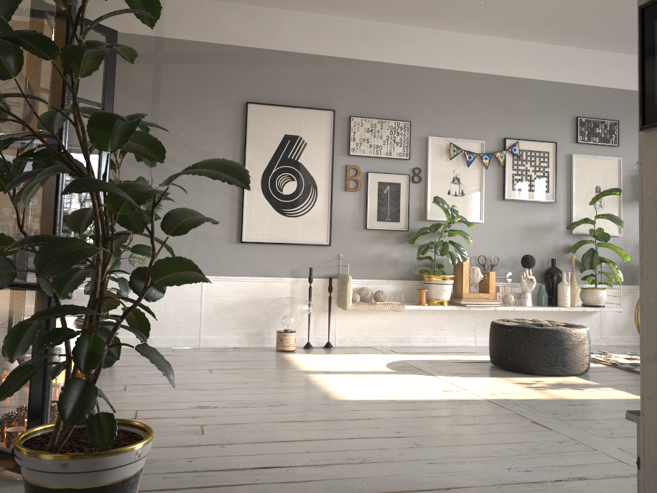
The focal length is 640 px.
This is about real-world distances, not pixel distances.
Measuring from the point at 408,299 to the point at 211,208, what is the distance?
77.6 inches

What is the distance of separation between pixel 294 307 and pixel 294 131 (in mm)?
1575

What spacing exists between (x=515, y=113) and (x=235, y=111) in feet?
9.04

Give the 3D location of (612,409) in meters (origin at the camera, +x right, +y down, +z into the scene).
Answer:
(1.57, 0.90, 3.61)

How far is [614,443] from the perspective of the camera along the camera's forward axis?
2.93 meters

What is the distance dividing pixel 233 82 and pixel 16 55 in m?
3.94

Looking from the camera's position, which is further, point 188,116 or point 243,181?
point 188,116

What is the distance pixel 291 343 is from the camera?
5285 mm

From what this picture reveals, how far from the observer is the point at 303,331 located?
5.65 meters

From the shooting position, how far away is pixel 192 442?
2735 mm

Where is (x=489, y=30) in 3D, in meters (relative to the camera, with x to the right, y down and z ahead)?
(1.54, -2.07, 5.98)

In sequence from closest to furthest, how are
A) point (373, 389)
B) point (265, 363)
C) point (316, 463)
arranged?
1. point (316, 463)
2. point (373, 389)
3. point (265, 363)

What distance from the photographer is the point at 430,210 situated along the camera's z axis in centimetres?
594

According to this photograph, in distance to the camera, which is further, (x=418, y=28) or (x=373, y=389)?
(x=418, y=28)

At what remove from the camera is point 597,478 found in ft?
8.07

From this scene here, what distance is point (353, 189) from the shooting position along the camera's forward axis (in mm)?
5757

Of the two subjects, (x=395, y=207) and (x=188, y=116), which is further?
(x=395, y=207)

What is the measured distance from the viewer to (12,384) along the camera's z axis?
1687mm

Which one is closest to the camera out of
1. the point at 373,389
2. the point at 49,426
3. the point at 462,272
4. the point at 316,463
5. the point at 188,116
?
the point at 49,426

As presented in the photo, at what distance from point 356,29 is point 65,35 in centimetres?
396

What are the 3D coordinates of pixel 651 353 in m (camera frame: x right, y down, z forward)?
(0.87, 0.29, 1.74)

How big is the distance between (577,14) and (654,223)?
4.47m

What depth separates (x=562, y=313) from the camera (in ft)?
20.7
